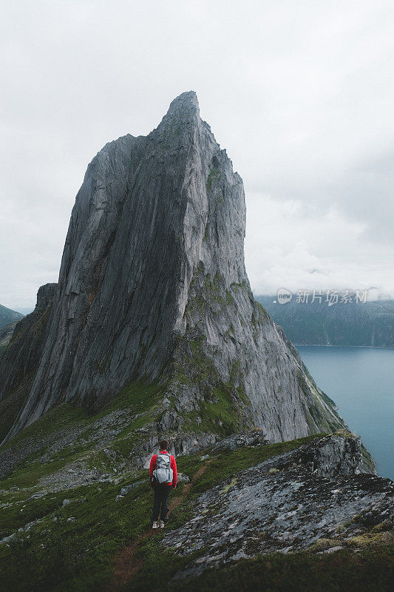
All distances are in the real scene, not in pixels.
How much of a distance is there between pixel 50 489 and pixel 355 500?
86.7 ft

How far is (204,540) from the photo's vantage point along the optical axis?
10766mm

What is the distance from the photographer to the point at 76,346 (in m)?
77.8

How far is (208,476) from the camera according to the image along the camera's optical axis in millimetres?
19250

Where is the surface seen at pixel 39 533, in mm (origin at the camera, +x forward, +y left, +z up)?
(16359, 8834, -13292)

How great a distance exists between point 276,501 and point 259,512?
974 mm

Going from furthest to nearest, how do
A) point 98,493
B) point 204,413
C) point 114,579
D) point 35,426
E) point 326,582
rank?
point 35,426, point 204,413, point 98,493, point 114,579, point 326,582

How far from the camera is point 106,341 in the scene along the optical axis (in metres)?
69.5

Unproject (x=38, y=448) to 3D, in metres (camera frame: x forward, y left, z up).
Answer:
(46.47, 25.33, -24.33)

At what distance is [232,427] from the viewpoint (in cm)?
4444

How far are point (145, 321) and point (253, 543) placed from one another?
186 feet

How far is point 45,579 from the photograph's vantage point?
9430 mm

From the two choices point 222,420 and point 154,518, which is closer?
point 154,518

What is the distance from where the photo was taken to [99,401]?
189 feet

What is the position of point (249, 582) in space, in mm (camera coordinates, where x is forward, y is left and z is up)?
(6965, -1254, -6824)

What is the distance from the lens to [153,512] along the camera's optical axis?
44.9 ft

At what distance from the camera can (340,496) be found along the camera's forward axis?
36.9 ft

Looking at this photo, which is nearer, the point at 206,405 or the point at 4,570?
the point at 4,570

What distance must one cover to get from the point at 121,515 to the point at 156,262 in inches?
2272

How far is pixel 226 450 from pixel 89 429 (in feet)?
84.2

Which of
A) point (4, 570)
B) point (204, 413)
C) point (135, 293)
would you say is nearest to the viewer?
point (4, 570)

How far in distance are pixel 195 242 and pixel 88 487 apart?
184 feet

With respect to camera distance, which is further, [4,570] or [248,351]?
[248,351]
